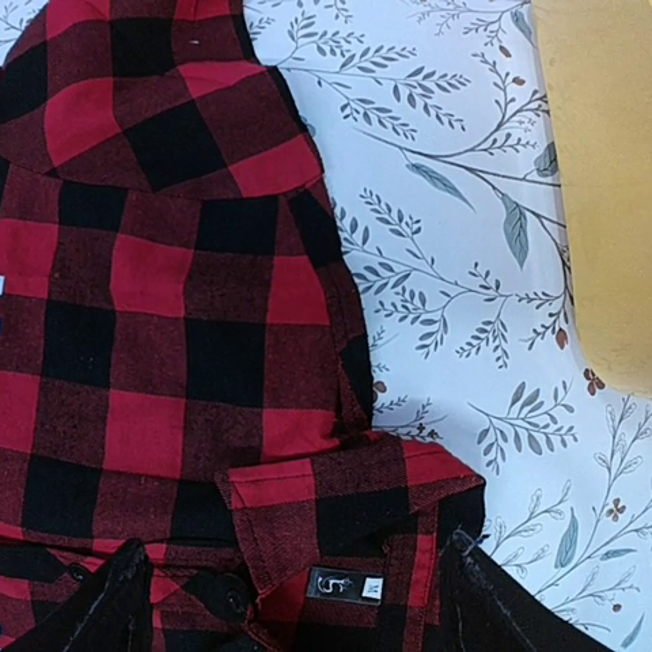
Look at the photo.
Suppose the planner flips the frame vertically. Which side, right or left, holds the clothing at 113,345? -> left
If the photo were mistakenly rotated 180 degrees and then flipped left-to-right, which side of centre would the clothing at 113,345 be on, left or right? -> left
